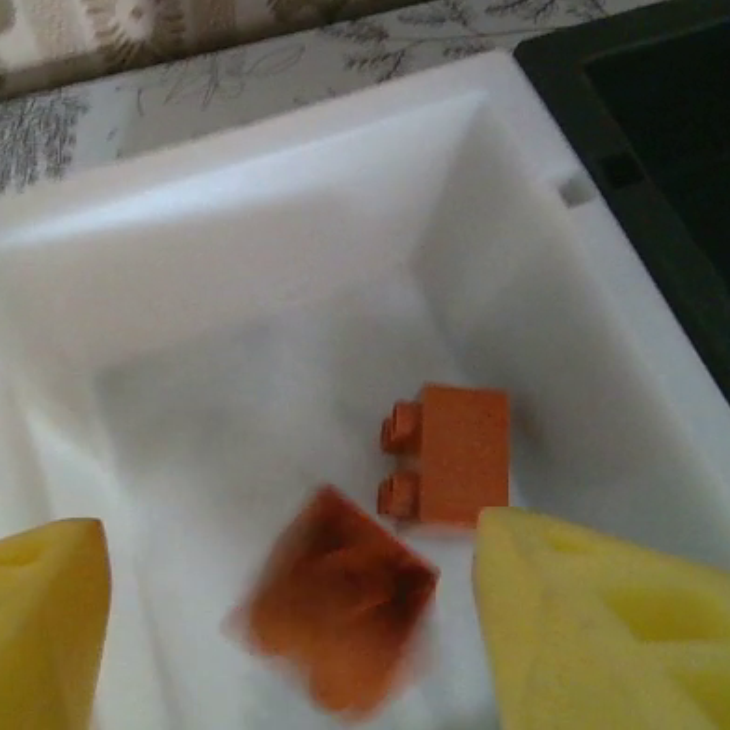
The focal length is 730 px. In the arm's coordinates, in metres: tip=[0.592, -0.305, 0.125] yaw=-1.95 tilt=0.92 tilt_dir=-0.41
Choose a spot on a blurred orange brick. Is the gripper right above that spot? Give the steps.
Blurred orange brick: at (337, 596)
Going straight down, the gripper lands at: (279, 589)
Offset right in the image ≈ 0.012 m
Offset up in the image ≈ -0.002 m
Image right, in the arm's axes = (cos(yaw), sin(yaw)) = (cos(-1.95), sin(-1.95)) = (-0.370, -0.929)
Image up, in the arm's axes = (-sin(yaw), cos(yaw)) = (0.929, -0.370)
Move = offset right · image right + offset up · image up = 0.012 · (-0.370, -0.929) + (-0.002) · (0.929, -0.370) = (-0.006, -0.010) m
Target = tip + move = (0.592, -0.305) + (-0.006, -0.010) = (0.586, -0.315) m
Distance to move = √((-0.006)² + (-0.010)²) = 0.012 m
Lined up (within 0.02 m)? 0.012 < 0.02, so yes
